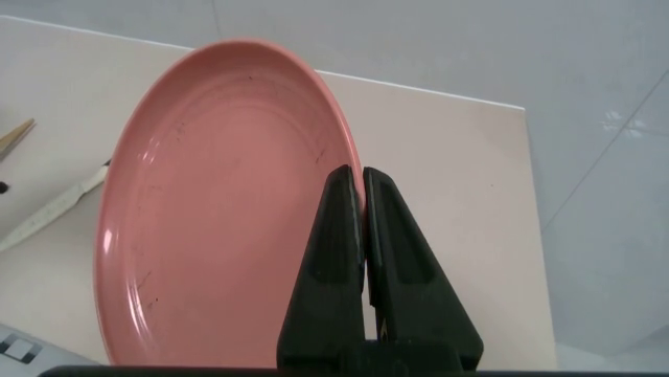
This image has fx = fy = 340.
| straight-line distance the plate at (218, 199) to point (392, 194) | 4.4 in |
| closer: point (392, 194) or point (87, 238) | Point (392, 194) |
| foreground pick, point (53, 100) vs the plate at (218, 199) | The plate at (218, 199) |
